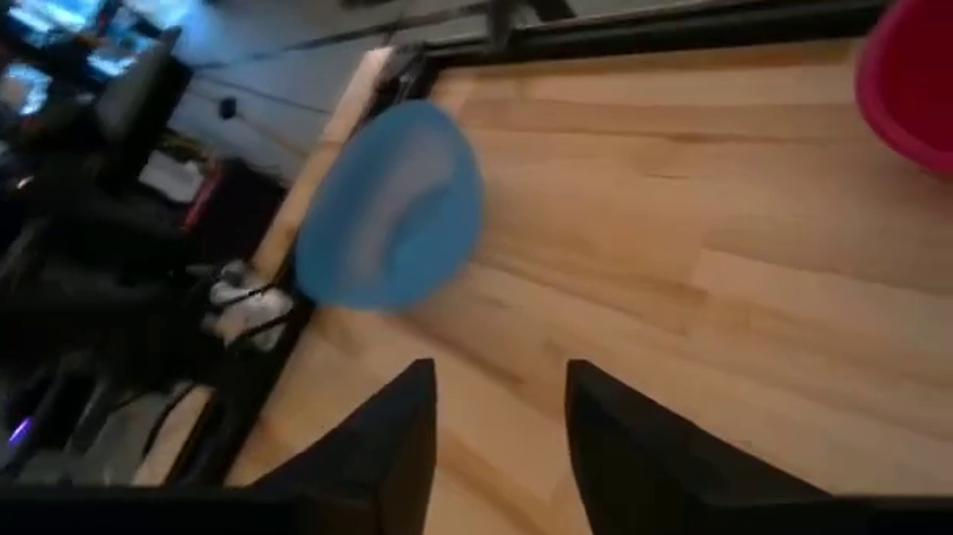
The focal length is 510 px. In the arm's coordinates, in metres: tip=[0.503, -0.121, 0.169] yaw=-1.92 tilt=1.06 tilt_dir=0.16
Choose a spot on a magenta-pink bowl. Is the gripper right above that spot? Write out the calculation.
Magenta-pink bowl: pixel (914, 79)
Where the gripper would land: (739, 475)
Offset right in the image ≈ 0.110 m
Offset up in the image ≈ 0.139 m
Image right, in the arm's axes = (cos(yaw), sin(yaw)) = (cos(-1.92), sin(-1.92)) = (-0.342, -0.940)
Image up, in the arm's axes = (-sin(yaw), cos(yaw)) = (0.940, -0.342)
Move = offset right × image right + offset up × image up = 0.110 × (-0.342, -0.940) + 0.139 × (0.940, -0.342) = (0.093, -0.151) m
Target = tip + move = (0.503, -0.121) + (0.093, -0.151) = (0.596, -0.272) m
Length of the move = √(0.093² + (-0.151)²) = 0.177 m
Lined up (within 0.02 m)? 0.177 ≥ 0.02, so no
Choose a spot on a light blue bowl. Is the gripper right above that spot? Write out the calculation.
Light blue bowl: pixel (387, 205)
Where the gripper would land: (739, 475)
Offset right in the image ≈ -0.222 m
Offset up in the image ≈ 0.247 m
Image right, in the arm's axes = (cos(yaw), sin(yaw)) = (cos(-1.92), sin(-1.92)) = (-0.342, -0.940)
Image up, in the arm's axes = (-sin(yaw), cos(yaw)) = (0.940, -0.342)
Move = offset right × image right + offset up × image up = -0.222 × (-0.342, -0.940) + 0.247 × (0.940, -0.342) = (0.308, 0.124) m
Target = tip + move = (0.503, -0.121) + (0.308, 0.124) = (0.811, 0.003) m
Length of the move = √(0.308² + 0.124²) = 0.332 m
Lined up (within 0.02 m)? 0.332 ≥ 0.02, so no
